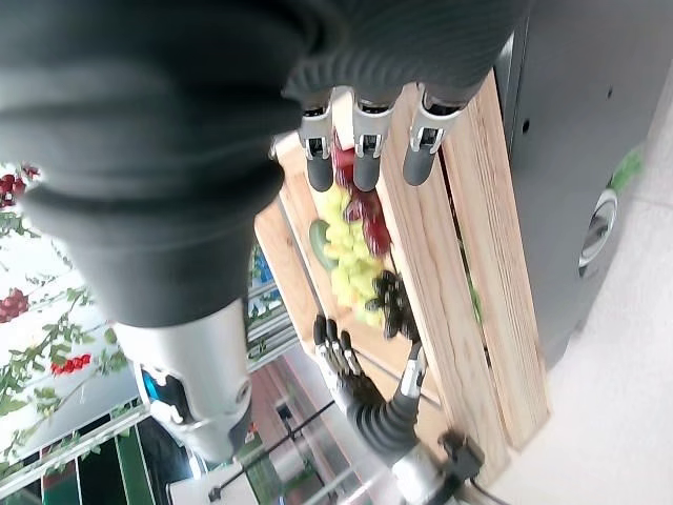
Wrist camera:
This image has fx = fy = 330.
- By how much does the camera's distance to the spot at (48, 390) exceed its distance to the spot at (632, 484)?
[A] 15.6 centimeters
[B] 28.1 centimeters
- B
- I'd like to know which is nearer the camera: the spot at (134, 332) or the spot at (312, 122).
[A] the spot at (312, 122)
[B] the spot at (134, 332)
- B
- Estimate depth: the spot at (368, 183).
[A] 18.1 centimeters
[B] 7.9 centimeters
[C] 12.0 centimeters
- A
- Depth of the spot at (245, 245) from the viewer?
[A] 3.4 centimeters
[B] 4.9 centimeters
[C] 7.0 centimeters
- C
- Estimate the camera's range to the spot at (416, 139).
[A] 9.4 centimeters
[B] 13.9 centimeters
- B
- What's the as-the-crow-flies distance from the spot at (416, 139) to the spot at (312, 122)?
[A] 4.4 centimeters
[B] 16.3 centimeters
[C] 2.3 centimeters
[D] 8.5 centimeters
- A
